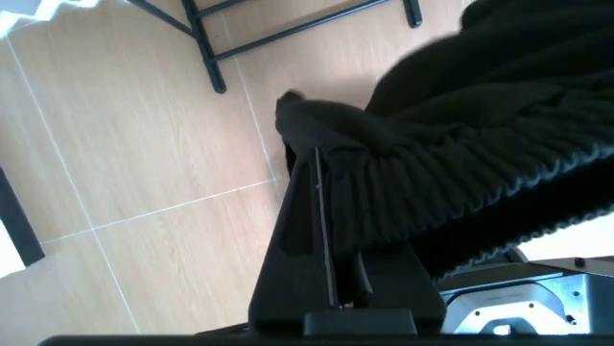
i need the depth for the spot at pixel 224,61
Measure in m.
1.21 m

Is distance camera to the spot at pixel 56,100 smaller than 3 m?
Yes

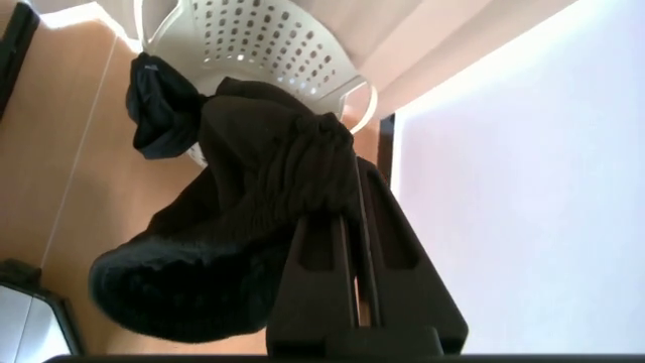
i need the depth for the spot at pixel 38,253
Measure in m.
0.73 m

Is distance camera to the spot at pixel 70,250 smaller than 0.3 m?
No

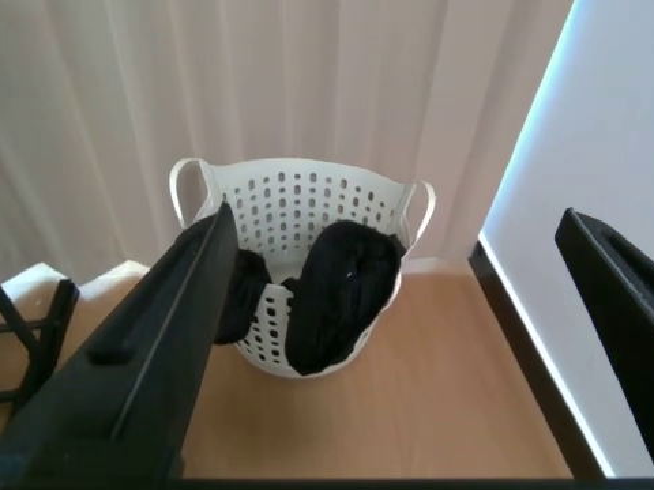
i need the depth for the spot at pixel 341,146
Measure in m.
0.94 m

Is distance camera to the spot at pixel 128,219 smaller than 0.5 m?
No

